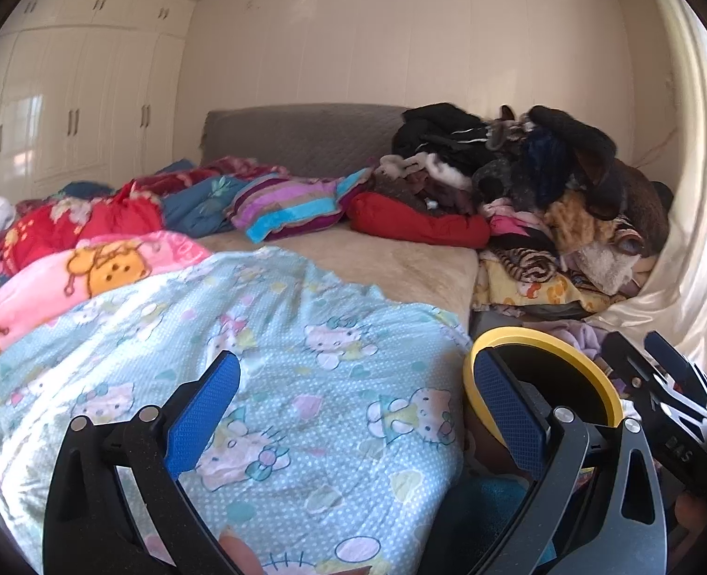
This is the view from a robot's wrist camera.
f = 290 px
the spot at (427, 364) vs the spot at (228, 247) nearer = the spot at (427, 364)
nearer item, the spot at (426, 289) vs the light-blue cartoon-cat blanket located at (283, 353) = the light-blue cartoon-cat blanket located at (283, 353)
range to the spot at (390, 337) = 426mm
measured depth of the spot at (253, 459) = 222mm
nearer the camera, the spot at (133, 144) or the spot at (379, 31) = the spot at (379, 31)
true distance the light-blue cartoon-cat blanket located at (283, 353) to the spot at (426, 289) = 367mm
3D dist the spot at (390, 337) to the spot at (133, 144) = 2947mm
